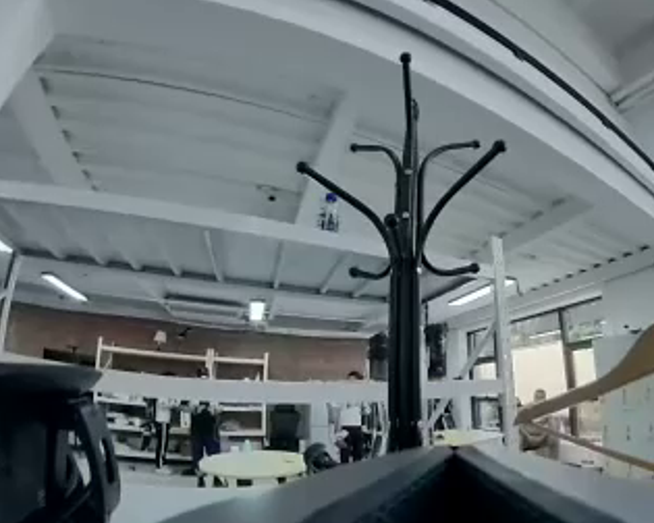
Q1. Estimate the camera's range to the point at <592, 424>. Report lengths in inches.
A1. 113.6 inches.

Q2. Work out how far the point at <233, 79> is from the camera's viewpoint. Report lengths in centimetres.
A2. 163.0 centimetres.

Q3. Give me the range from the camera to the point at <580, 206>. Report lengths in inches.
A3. 72.1 inches.

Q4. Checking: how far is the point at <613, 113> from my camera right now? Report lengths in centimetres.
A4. 260.6 centimetres.

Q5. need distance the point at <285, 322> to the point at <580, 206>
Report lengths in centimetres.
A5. 383.6 centimetres.

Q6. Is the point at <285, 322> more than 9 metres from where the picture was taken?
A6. Nope.

